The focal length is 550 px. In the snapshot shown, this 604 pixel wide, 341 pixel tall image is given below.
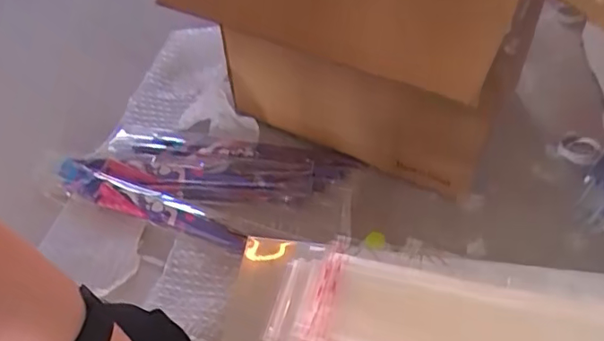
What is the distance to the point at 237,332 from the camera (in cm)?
95.0

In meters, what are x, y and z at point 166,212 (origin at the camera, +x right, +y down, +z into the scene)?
(-0.287, 0.088, 1.169)

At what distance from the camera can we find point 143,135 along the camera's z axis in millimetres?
1318

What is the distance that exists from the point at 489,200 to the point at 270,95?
551 millimetres

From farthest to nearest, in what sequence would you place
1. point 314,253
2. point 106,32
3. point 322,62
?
point 106,32, point 322,62, point 314,253

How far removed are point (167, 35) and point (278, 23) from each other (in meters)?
0.603

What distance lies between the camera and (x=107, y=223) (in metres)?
1.181

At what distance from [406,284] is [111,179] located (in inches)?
34.49

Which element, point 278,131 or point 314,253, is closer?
point 314,253

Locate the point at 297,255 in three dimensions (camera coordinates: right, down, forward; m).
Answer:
(-0.004, 0.094, 0.611)

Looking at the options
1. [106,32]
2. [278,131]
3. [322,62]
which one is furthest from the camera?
[106,32]

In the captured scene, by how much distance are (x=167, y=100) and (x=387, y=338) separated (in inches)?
40.21

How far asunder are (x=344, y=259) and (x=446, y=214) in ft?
2.247

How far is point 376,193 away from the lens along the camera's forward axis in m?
1.234

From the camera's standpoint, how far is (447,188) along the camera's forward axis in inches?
45.98

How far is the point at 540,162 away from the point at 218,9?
761mm

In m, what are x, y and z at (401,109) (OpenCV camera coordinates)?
(0.184, -0.112, 1.028)

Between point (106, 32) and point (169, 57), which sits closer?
point (169, 57)

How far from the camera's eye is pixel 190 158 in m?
1.252

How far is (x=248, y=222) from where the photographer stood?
46.46 inches

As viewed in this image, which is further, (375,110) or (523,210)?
(523,210)

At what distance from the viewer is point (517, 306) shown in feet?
1.712

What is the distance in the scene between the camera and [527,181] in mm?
1220
